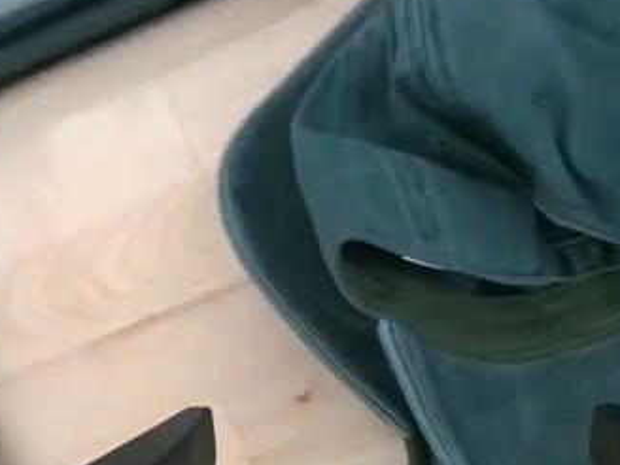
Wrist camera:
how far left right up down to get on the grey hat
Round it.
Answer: 0.06 m right, then 0.02 m up
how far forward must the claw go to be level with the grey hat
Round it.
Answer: Approximately 0.11 m
